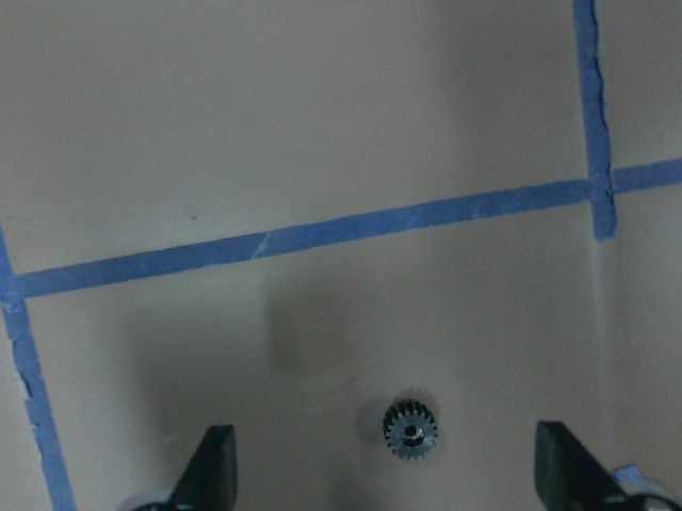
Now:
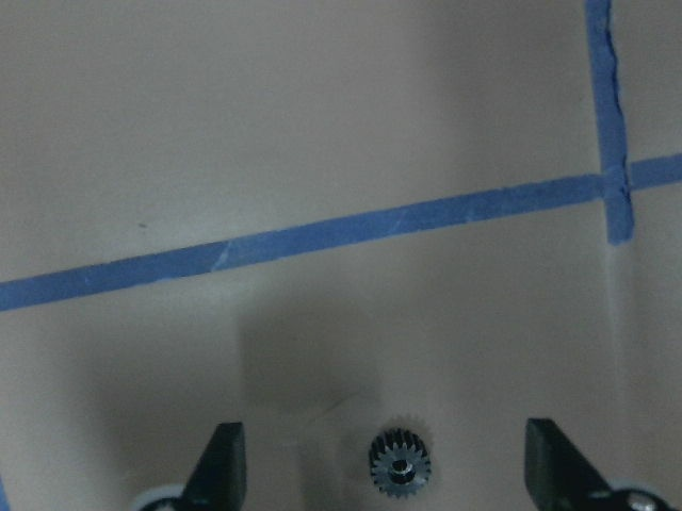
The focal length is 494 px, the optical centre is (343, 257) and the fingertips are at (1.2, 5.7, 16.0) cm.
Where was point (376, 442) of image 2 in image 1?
[390, 411]
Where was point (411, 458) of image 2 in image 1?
[421, 424]
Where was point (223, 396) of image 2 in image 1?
[256, 368]
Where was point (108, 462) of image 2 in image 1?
[153, 426]
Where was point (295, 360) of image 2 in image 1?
[320, 338]
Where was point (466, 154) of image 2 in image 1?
[472, 160]
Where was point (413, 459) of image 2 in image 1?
[423, 425]
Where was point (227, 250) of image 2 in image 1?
[266, 240]
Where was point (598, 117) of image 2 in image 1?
[586, 130]
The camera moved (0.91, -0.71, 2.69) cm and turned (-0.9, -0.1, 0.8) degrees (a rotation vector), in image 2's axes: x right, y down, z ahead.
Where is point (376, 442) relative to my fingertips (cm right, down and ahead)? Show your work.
Same point in image 1: (390, 411)
Lens distortion: small
Corrected for the turn = (390, 411) rotated by (0.9, 0.1, -0.8) degrees = (393, 402)
Disparity in y = 402 − 442 = -40 px
Pixels from centre = 402 − 257 = 145 px
Depth = (focal length × move down − pixels from centre × move ahead) ÷ disparity = (494 × (-0.71) − 145 × 2.69) ÷ (-40) = (-350.74 − 390.05) ÷ (-40) = -740.79 ÷ (-40) = 18.5 cm
Right of the camera = (x − centre x) × depth ÷ focal length = (376 − 343) × 18.5 ÷ 494 = 1.2 cm
Down from the camera = (y − centre y) × depth ÷ focal length = (442 − 257) × 18.5 ÷ 494 = 6.9 cm
From the fingertips = (right, down, depth) − fingertips = (1.2, 6.9, 18.5) − (1.2, 5.7, 16.0) = (0.0, 1.2, 2.5) cm
Would closing now pinch that exact spot? no
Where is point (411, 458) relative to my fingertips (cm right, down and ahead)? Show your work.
Same point in image 1: (421, 424)
Lens distortion: small
Corrected for the turn = (421, 424) rotated by (0.9, 0.1, -0.8) degrees = (424, 414)
Disparity in y = 414 − 458 = -44 px
Pixels from centre = 414 − 257 = 157 px
Depth = (focal length × move down − pixels from centre × move ahead) ÷ disparity = (494 × (-0.71) − 157 × 2.69) ÷ (-44) = (-350.74 − 422.33) ÷ (-44) = -773.07 ÷ (-44) = 17.6 cm
Right of the camera = (x − centre x) × depth ÷ focal length = (411 − 343) × 17.6 ÷ 494 = 2.4 cm
Down from the camera = (y − centre y) × depth ÷ focal length = (458 − 257) × 17.6 ÷ 494 = 7.2 cm
From the fingertips = (right, down, depth) − fingertips = (2.4, 7.2, 17.6) − (1.2, 5.7, 16.0) = (1.2, 1.5, 1.6) cm
Would closing now pinch that exact spot? maybe
